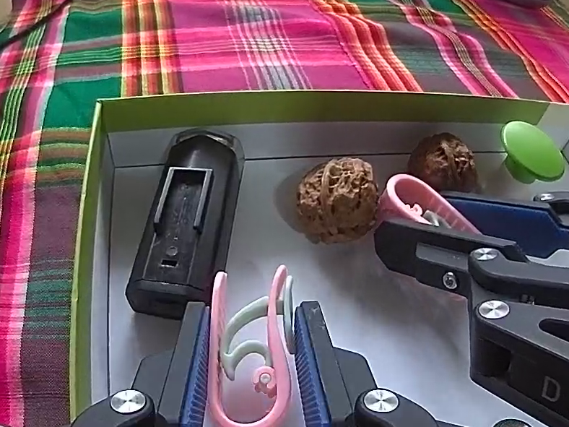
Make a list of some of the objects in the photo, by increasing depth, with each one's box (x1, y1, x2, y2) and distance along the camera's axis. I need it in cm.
black plastic device: [126, 129, 243, 319], 13.2 cm
green round knob: [501, 121, 565, 184], 15.8 cm

